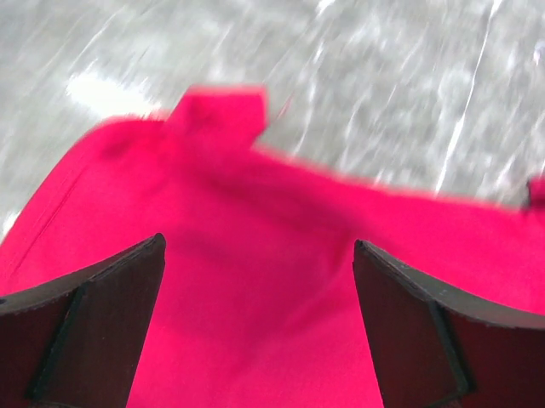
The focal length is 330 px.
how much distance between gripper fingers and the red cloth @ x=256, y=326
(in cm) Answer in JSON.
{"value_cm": 11.9}

